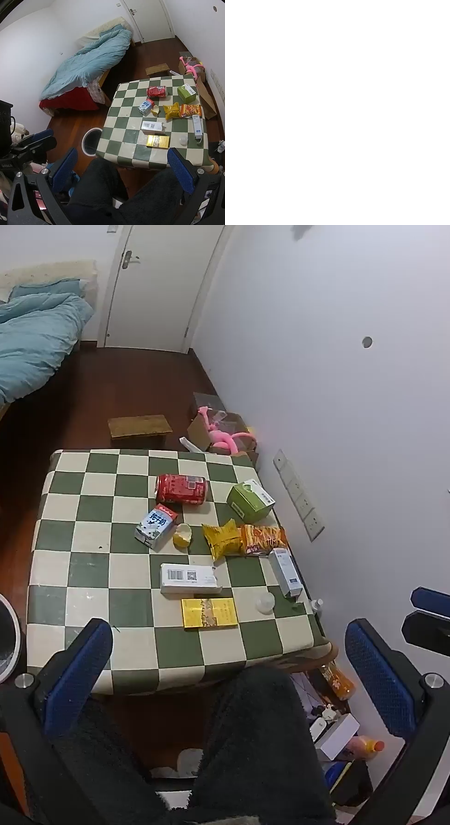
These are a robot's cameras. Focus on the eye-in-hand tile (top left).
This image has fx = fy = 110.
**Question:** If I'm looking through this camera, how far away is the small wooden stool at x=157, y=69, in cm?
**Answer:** Estimated at 108.5 cm.

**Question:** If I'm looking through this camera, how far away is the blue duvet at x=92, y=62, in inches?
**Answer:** Around 40.2 in.

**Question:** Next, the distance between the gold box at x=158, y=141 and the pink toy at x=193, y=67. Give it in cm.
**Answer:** About 96.3 cm apart.

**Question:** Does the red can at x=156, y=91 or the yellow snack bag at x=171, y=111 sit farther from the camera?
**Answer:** The red can.

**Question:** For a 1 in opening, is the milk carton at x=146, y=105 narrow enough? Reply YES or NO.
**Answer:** NO

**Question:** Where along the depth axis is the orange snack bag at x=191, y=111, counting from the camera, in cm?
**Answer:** 43.0 cm.

